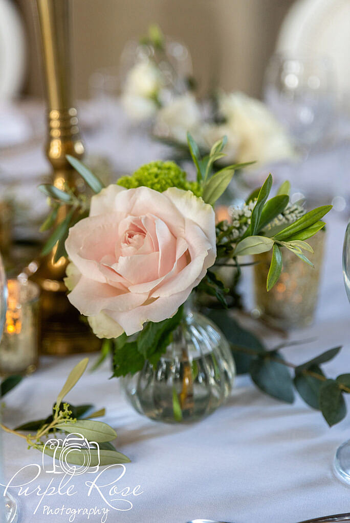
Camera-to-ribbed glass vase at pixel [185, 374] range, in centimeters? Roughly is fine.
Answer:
59
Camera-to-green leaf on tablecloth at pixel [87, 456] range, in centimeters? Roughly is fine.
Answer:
55
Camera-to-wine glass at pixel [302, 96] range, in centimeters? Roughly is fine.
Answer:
106
